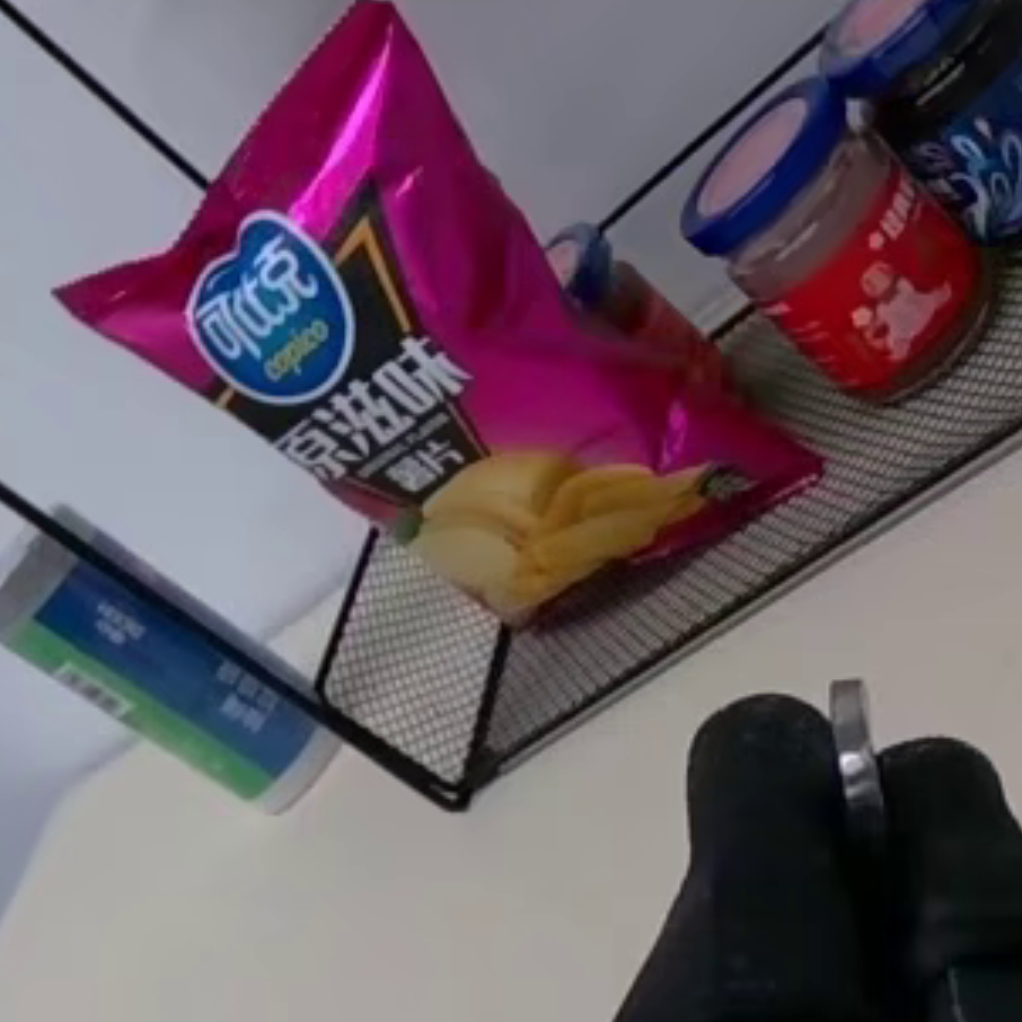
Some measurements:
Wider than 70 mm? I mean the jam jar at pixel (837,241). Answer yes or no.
no

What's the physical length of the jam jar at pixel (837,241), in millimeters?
around 91 mm

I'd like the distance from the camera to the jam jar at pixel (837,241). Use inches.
around 14.5 in

